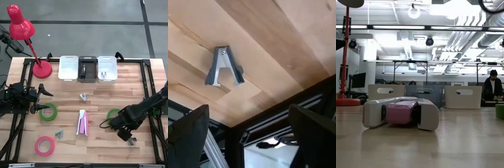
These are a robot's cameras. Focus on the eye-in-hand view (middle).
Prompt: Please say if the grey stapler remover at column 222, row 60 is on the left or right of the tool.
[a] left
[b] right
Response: [a]

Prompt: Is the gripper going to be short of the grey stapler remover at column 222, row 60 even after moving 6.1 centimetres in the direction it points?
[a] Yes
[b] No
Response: [a]

